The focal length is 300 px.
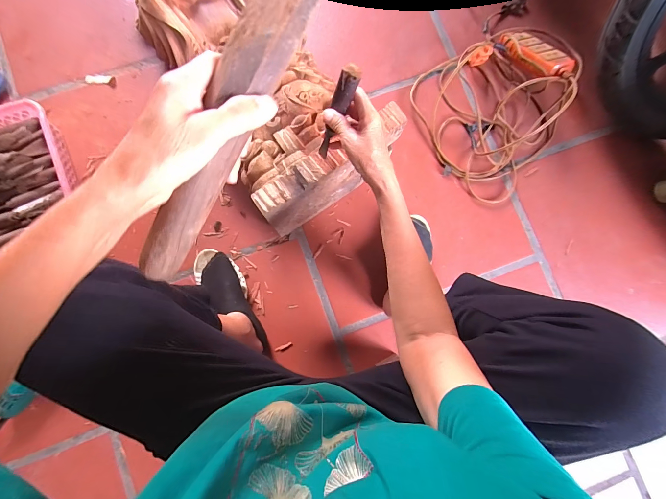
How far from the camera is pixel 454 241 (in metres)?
0.703

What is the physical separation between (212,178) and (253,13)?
125mm

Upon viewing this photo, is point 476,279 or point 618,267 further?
point 618,267

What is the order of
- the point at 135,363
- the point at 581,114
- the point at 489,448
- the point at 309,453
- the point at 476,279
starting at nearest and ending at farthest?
the point at 489,448 → the point at 309,453 → the point at 135,363 → the point at 476,279 → the point at 581,114

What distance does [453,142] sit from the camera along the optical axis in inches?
28.81

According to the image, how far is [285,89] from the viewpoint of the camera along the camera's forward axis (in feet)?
1.678

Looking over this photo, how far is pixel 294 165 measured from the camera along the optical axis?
49.5 cm

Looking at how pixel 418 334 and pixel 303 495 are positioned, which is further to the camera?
pixel 418 334

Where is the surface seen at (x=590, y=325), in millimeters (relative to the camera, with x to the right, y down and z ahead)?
(234, 69, 272)

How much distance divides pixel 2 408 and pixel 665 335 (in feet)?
4.722

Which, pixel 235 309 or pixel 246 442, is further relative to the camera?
pixel 235 309

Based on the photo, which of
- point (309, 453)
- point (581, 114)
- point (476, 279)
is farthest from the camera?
point (581, 114)

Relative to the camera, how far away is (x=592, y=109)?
666mm

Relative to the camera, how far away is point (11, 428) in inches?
24.10

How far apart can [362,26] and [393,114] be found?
0.421 meters

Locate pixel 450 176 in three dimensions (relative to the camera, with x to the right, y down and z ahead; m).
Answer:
(0.282, -0.174, 0.716)

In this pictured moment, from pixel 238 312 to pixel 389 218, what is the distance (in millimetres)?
356

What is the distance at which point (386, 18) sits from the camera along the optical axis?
750 mm

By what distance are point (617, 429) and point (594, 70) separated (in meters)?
0.726

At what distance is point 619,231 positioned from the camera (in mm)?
689

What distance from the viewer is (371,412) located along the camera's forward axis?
1.187ft

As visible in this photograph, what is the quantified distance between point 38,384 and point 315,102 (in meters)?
0.510

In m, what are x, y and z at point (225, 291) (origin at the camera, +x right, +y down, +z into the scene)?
(-0.220, 0.087, 0.612)
